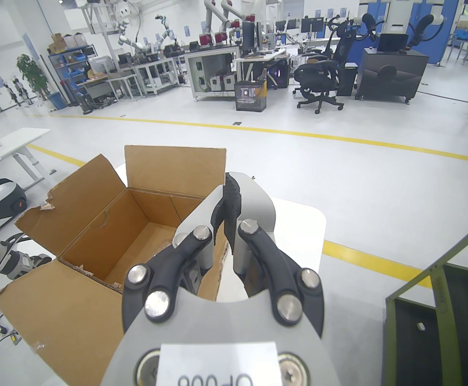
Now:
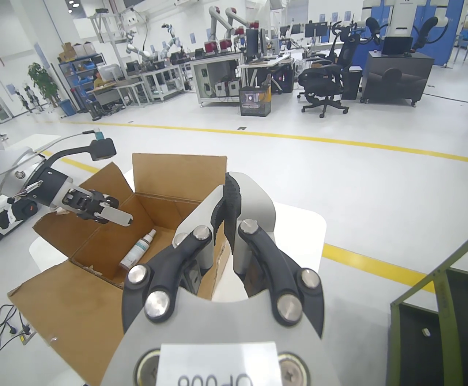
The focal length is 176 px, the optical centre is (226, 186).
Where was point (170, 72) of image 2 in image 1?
[163, 65]
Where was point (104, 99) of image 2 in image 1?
[95, 92]
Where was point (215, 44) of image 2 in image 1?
[210, 37]
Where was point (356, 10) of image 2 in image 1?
[352, 7]
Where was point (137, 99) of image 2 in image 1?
[129, 92]
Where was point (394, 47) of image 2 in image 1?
[390, 44]
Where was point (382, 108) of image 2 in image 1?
[377, 105]
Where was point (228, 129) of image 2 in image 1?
[223, 124]
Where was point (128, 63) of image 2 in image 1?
[120, 55]
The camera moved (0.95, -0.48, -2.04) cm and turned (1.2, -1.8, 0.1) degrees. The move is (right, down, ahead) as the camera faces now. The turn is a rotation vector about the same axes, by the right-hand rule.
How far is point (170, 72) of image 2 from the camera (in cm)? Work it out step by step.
In image 1: (163, 65)
Lens distortion: too large to triangulate
Depth by eye ≈ 449.2 cm
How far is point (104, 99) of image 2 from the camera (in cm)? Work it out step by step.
In image 1: (95, 92)
Lens distortion: too large to triangulate
Depth by eye ≈ 442.5 cm
